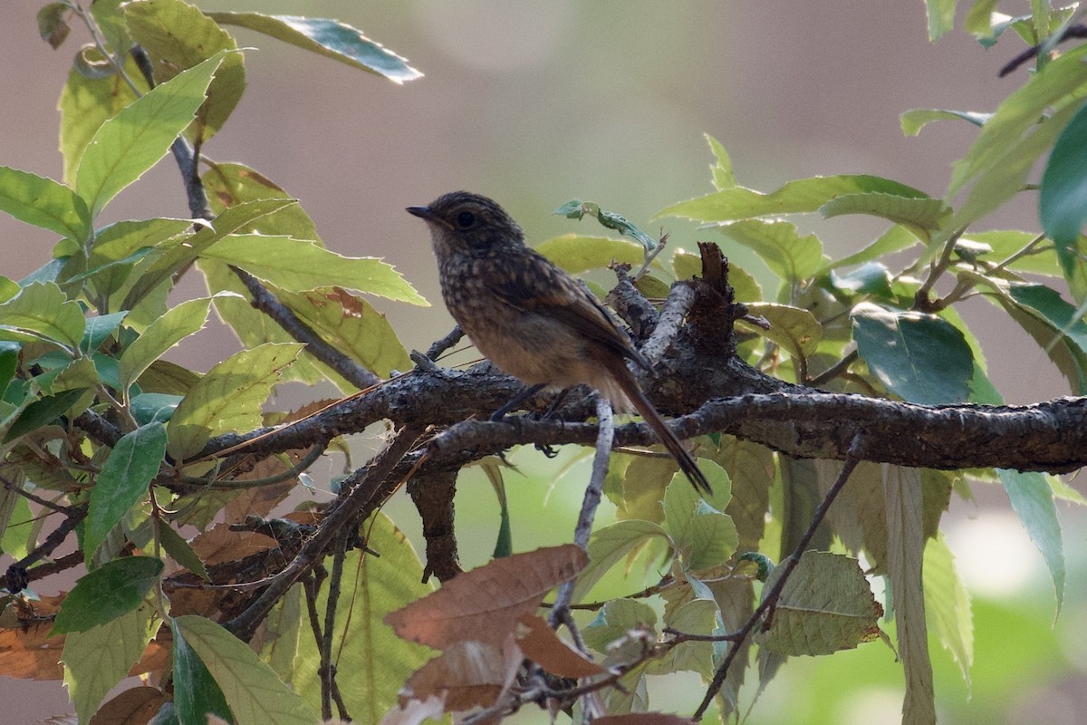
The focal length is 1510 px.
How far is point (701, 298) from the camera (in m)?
0.448
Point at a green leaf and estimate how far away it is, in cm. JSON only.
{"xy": [783, 198], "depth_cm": 48.1}
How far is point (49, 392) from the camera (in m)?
0.403
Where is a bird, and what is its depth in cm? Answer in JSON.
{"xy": [534, 314], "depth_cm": 52.6}
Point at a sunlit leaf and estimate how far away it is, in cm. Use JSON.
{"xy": [327, 43], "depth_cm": 52.7}
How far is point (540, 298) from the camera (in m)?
0.533
